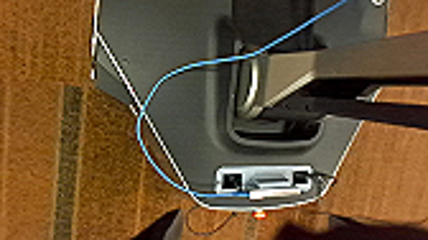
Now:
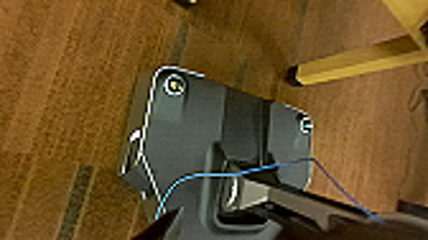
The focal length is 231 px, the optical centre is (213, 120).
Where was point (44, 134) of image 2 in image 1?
[9, 48]
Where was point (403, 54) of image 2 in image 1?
out of view
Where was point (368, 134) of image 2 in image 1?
out of view
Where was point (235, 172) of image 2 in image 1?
[255, 51]
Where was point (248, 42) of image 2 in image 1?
out of view
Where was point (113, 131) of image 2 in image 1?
hidden
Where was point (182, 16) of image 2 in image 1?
out of view
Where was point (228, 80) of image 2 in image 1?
out of view
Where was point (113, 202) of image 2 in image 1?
[116, 131]
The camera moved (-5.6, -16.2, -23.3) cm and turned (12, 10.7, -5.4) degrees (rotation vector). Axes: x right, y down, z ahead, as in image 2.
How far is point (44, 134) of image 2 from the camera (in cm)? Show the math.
Same point in image 1: (9, 48)
Lens distortion: small
Without the rotation = (9, 48) rotated by (-12, -10.7, 5.4) degrees = (-60, 66)
Shift in x = -60 − 44 = -104 px
Pixels from centre = -60 − 213 = -273 px
Depth = (focal length × move right − pixels from centre × move ahead) / shift = (231 × (-5.6) − (-273) × (-23.3)) / (-104) = (-1293.6 − 6360.9) / (-104) = -7654.5 / (-104) = 73.6 cm
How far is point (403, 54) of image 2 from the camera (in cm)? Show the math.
Same point in image 1: out of view, so can't triangulate
Depth by eye ≈ 83.4 cm
